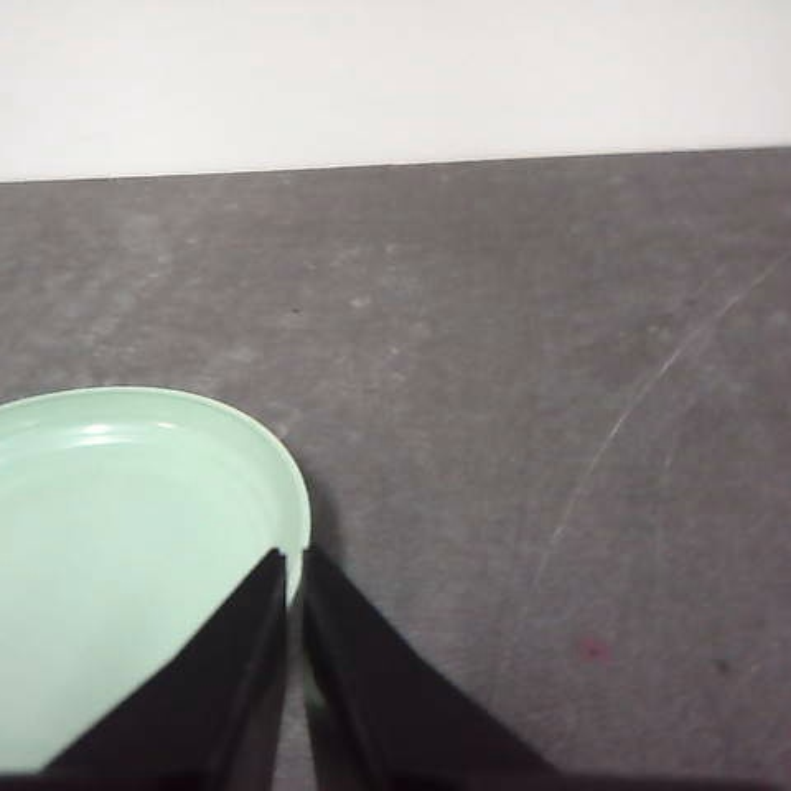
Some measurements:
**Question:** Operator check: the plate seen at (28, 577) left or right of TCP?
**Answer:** It's left for the plate seen at (28, 577).

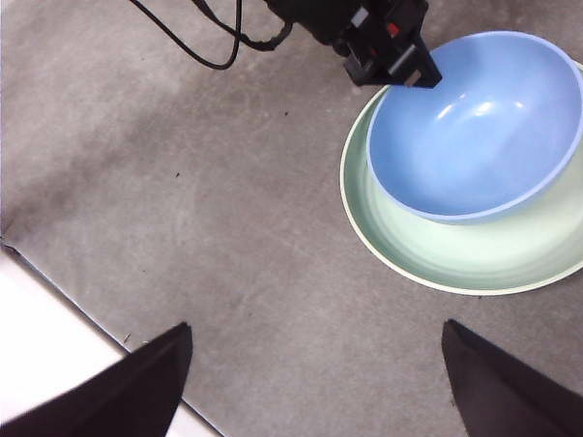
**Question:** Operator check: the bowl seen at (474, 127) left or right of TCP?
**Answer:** It's right for the bowl seen at (474, 127).

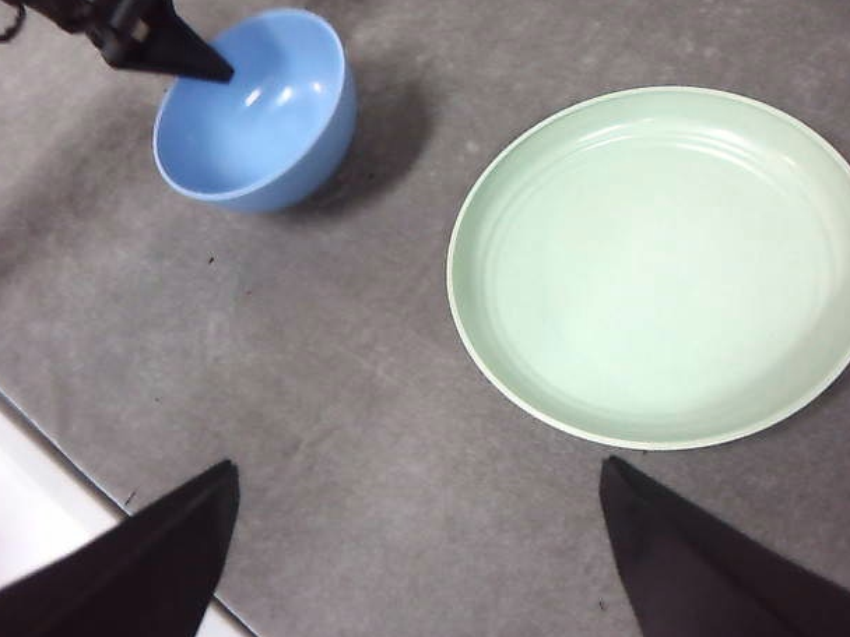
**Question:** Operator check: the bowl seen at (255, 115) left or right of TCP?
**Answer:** It's left for the bowl seen at (255, 115).

